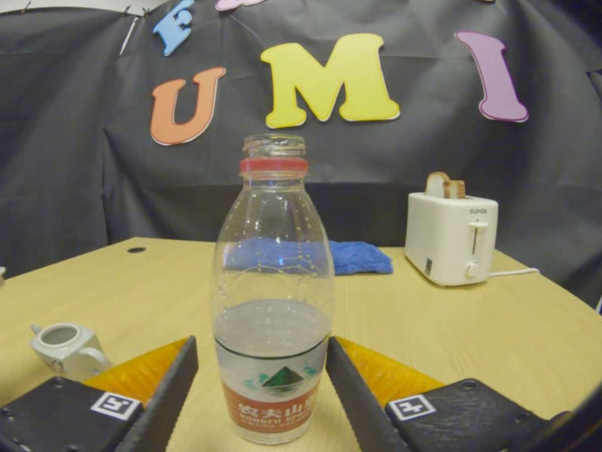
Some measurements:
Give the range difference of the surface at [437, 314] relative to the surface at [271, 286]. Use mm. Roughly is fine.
Approximately 213 millimetres.
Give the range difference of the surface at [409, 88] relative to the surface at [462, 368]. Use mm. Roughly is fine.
Approximately 340 millimetres.
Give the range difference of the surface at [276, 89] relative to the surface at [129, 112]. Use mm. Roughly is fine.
Approximately -198 millimetres.
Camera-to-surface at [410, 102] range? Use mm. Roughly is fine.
Approximately 547 millimetres.
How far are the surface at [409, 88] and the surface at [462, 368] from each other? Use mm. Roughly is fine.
Approximately 651 millimetres.
